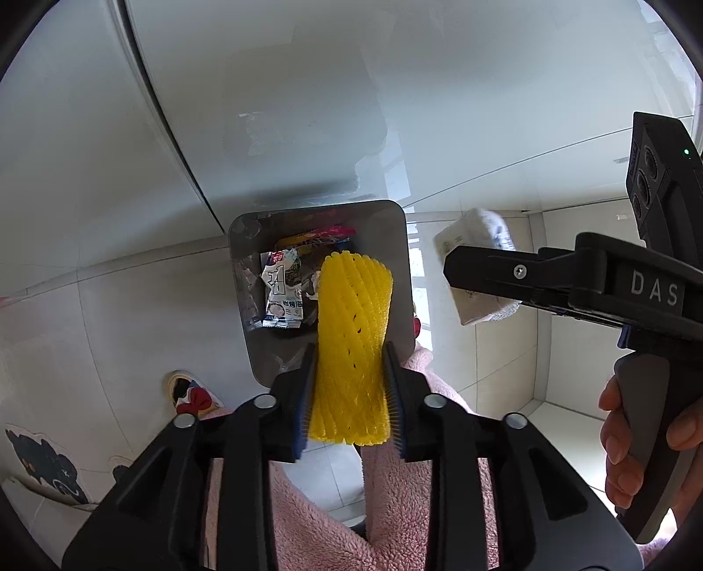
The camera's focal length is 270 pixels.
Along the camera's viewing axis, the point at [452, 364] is 32.5 in out.
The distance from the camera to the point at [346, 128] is 6.9 in.
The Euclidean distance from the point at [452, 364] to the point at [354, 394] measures 32.6 in.
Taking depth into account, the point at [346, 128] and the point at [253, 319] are 10.6 in apart.
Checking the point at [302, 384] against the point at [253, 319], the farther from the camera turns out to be the point at [253, 319].
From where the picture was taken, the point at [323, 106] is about 5.5 in away.
